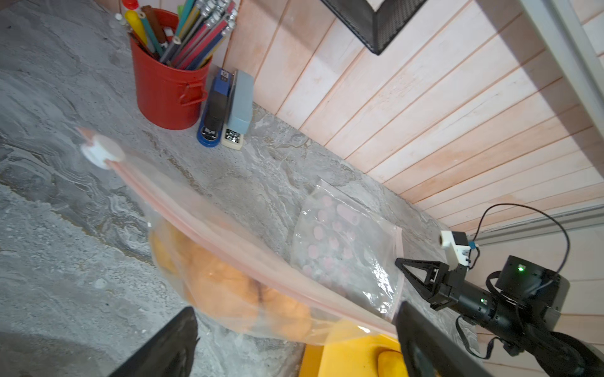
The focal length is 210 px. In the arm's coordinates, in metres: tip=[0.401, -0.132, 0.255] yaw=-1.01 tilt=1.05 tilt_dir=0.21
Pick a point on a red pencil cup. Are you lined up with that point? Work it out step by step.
Red pencil cup: pixel (170, 89)
Spot straight below the gripper: (203, 312)
Error right in the image ≈ -0.100 m
Error up in the image ≈ 0.241 m
Image right, in the arm's axes = (cos(yaw), sin(yaw)) = (cos(-1.01), sin(-1.01)) = (0.532, -0.847)
Image up, in the arm's axes = (-sin(yaw), cos(yaw)) = (0.847, 0.532)
Move = error right × image right + error up × image up = -0.100 × (0.532, -0.847) + 0.241 × (0.847, 0.532) = (0.151, 0.213) m
Target = tip + move = (0.401, -0.132) + (0.151, 0.213) = (0.552, 0.081) m
Distance to move = √(0.151² + 0.213²) = 0.261 m
Lined up (within 0.02 m)? 0.261 ≥ 0.02, so no
